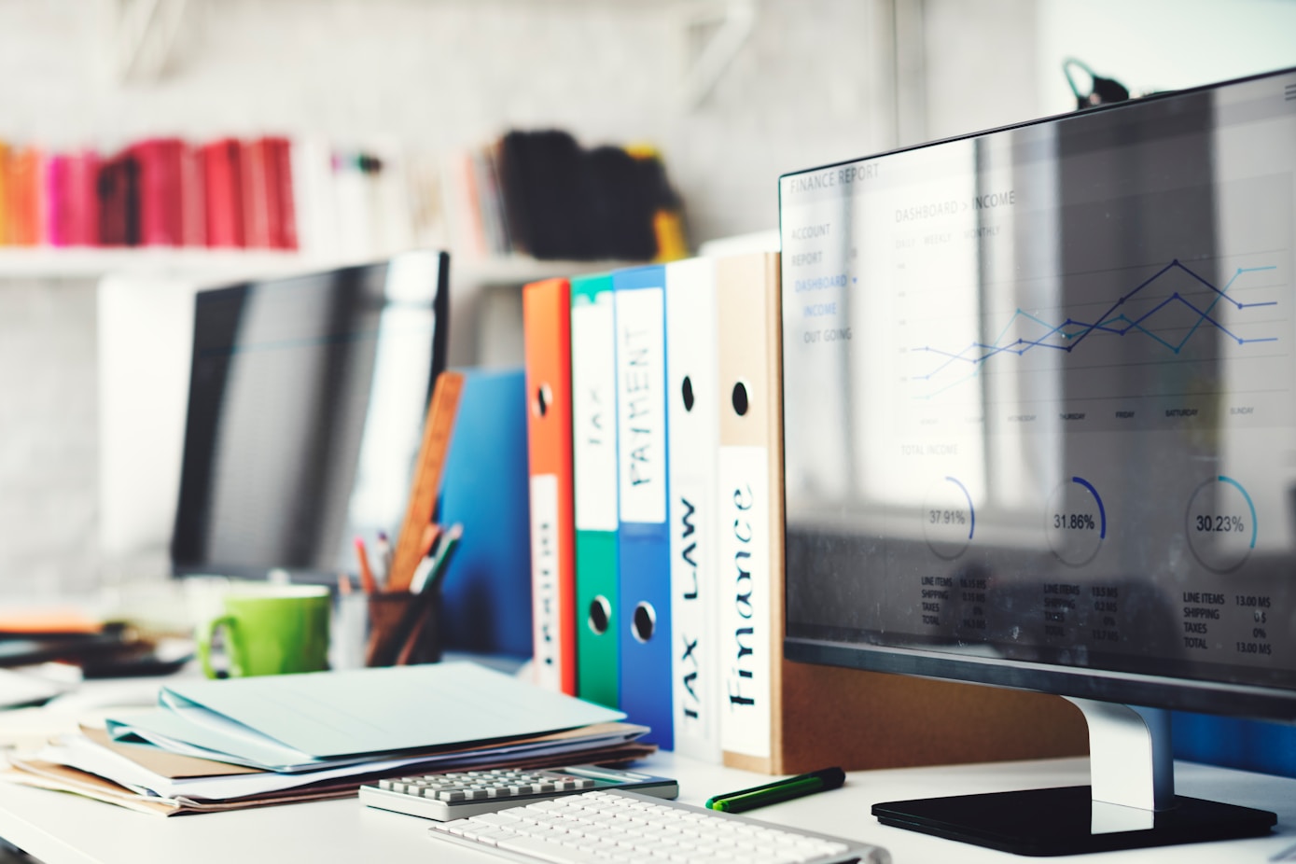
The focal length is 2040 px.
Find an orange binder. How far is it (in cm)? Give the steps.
Pixel: (550, 480)
Opposite edges: (544, 280), (554, 685)
Apparent size = √((554 − 544)² + (685 − 280)²) = 405 px
Actual size ≈ 30.3 cm
Depth = focal length × actual size ÷ apparent size = 2040 × 30.3 ÷ 405 = 152.6 cm
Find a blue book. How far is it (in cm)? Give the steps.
Pixel: (642, 502)
Opposite edges: (638, 270), (653, 743)
Apparent size = √((653 − 638)² + (743 − 270)²) = 473 px
Actual size ≈ 33.3 cm
Depth = focal length × actual size ÷ apparent size = 2040 × 33.3 ÷ 473 = 143.6 cm
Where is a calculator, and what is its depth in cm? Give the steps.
Pixel: (500, 791)
Opposite edges: (361, 798), (673, 780)
Apparent size = √((673 − 361)² + (798 − 780)²) = 313 px
Actual size ≈ 18.8 cm
Depth = focal length × actual size ÷ apparent size = 2040 × 18.8 ÷ 313 = 122.5 cm
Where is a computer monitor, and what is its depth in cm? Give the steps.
Pixel: (1081, 432)
Opposite edges: (1076, 846), (1081, 115)
Apparent size = √((1081 − 1076)² + (846 − 115)²) = 731 px
Actual size ≈ 41.4 cm
Depth = focal length × actual size ÷ apparent size = 2040 × 41.4 ÷ 731 = 115.5 cm
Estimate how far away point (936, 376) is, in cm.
122.5
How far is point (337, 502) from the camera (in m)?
1.833
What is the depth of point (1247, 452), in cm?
108.2
